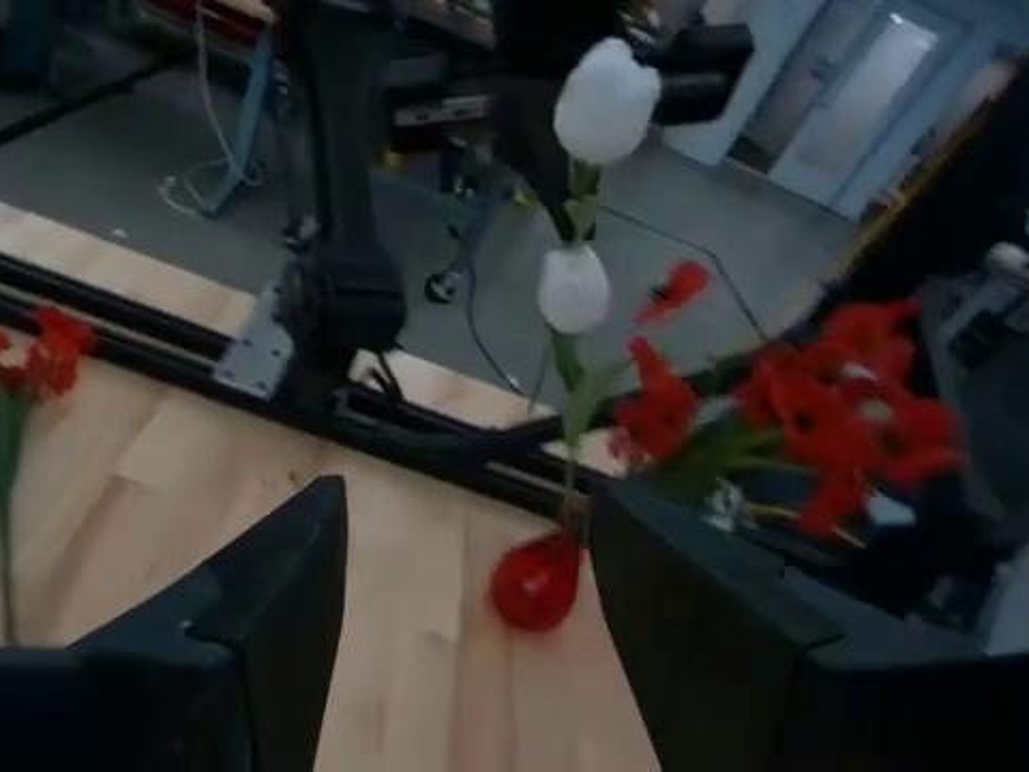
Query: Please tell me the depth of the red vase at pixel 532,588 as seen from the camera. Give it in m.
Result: The depth is 0.523 m.
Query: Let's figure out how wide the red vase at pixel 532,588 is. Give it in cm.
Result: Probably around 6.5 cm.
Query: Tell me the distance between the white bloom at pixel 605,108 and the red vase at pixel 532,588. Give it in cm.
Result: Roughly 34.9 cm.
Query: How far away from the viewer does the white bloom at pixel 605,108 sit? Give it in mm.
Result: I'd say 309 mm.
